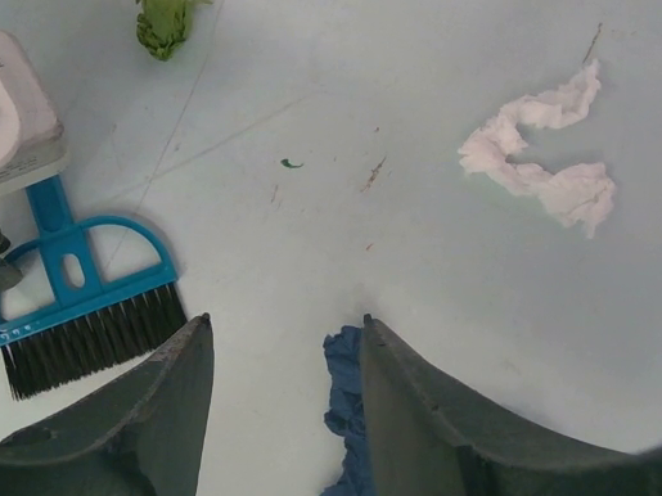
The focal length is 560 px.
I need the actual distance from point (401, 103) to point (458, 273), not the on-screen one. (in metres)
0.099 metres
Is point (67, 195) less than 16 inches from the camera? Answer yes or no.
yes
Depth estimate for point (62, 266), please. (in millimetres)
299 millimetres
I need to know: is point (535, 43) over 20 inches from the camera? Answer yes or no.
no
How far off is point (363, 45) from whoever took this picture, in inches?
12.5 inches
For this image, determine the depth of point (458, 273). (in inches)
11.9 inches
